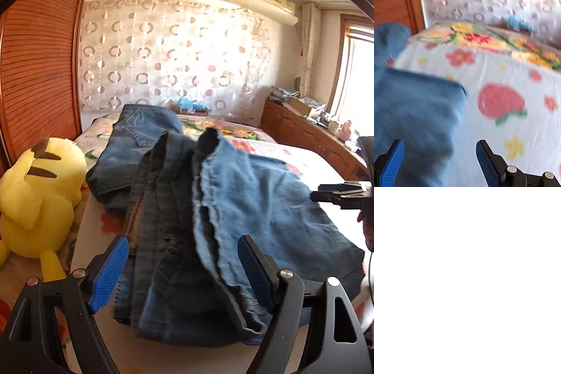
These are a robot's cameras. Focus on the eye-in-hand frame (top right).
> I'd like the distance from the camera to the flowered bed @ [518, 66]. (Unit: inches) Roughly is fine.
The depth is 12 inches.
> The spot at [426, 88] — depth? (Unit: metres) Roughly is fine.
Somewhere near 0.22 metres.
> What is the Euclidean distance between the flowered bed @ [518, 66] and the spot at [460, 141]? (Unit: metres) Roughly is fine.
Close to 0.23 metres.
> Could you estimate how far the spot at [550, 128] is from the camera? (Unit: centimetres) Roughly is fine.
It's about 20 centimetres away.
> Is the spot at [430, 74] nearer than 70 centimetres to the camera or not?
yes
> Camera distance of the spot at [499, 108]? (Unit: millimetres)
About 228 millimetres.
